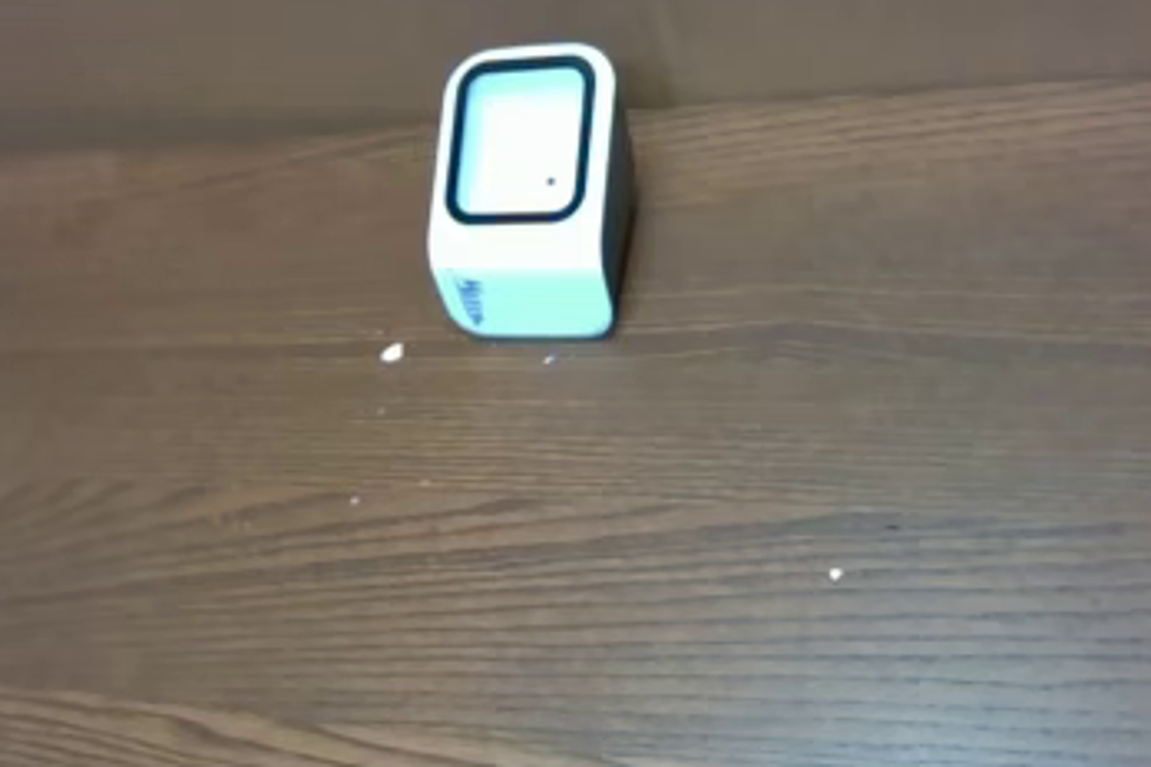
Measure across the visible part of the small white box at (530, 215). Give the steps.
True span ≈ 13.8 cm
Opposite edges: (530, 47), (530, 335)
Span in pixels = 335 − 47 = 288 px
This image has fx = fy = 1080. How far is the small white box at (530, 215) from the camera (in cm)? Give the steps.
Distance = focal length × true span / span in pixels = 1080 × 13.8 / 288 = 51.8 cm
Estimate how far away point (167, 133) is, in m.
0.71
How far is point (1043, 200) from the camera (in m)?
0.52
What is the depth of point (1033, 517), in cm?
45.4
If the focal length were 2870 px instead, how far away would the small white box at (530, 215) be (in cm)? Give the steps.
Distance = focal length × true span / span in pixels = 2870 × 13.8 / 288 = 137.5 cm
